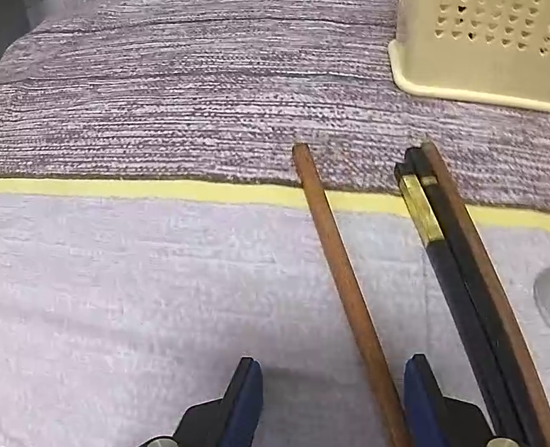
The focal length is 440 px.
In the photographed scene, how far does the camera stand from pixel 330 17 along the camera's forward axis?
27.9 centimetres

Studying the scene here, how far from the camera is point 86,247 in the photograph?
0.164 meters

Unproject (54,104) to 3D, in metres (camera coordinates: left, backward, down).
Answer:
(0.136, -0.235, -0.074)

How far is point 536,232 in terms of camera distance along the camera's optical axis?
153mm

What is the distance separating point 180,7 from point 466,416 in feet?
1.100

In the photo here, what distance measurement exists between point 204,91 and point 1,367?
166 millimetres

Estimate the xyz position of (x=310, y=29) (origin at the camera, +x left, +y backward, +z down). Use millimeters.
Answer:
(-20, -266, -128)

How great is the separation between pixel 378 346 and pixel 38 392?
117 mm

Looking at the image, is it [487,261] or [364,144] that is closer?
[487,261]

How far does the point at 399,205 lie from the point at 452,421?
0.333 feet

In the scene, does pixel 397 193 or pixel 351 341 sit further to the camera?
pixel 397 193

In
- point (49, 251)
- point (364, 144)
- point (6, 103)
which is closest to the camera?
point (49, 251)

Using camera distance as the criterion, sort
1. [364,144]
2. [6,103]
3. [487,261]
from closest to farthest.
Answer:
[487,261], [364,144], [6,103]

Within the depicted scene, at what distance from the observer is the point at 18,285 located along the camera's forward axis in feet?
0.507

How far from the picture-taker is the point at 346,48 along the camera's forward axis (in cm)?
24.8

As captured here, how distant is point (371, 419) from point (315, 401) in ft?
0.057

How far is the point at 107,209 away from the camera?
0.577 feet

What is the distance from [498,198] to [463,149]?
0.104 feet

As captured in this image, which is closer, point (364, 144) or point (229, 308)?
point (229, 308)

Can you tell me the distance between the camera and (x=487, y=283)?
0.446 ft

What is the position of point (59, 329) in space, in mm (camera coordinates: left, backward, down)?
(79, -141, 36)

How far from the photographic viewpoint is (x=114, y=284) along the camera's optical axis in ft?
0.498

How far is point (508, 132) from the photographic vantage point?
0.193 meters
